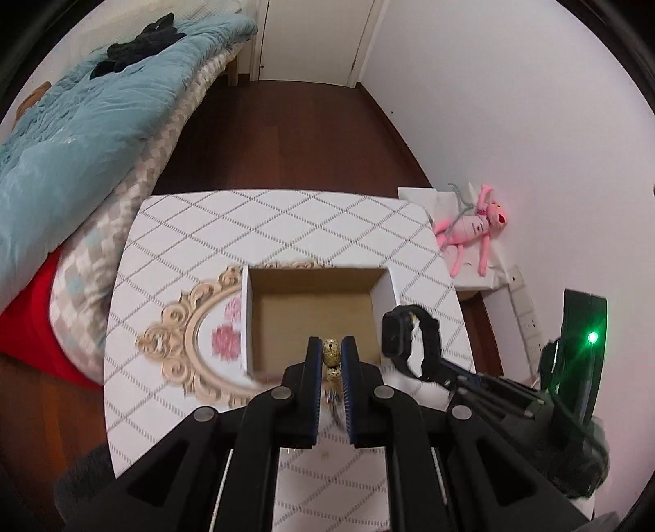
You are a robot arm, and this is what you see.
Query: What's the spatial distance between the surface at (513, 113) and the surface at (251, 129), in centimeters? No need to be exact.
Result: 131 centimeters
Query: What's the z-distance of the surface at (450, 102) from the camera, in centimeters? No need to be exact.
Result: 86 centimeters
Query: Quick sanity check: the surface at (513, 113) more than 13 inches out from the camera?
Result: yes
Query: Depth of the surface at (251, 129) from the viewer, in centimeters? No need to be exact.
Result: 121 centimeters
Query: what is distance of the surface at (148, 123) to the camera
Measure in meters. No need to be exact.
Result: 0.35 meters
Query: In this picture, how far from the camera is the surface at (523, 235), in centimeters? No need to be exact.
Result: 66 centimeters
